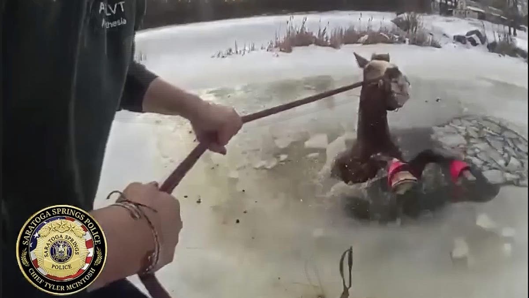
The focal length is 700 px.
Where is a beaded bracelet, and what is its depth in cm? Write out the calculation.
Position in the image: (137, 216)
Endpoints: (117, 190), (155, 265)
Size in the image = sqrt((155 - 117)^2 + (265 - 190)^2) = 84 px
Real size ≈ 7.5 cm
Depth = focal length * real size / size in the image = 700 * 7.5 / 84 = 62.5 cm
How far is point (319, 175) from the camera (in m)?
0.643
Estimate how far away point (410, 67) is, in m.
0.654
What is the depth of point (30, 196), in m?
0.601
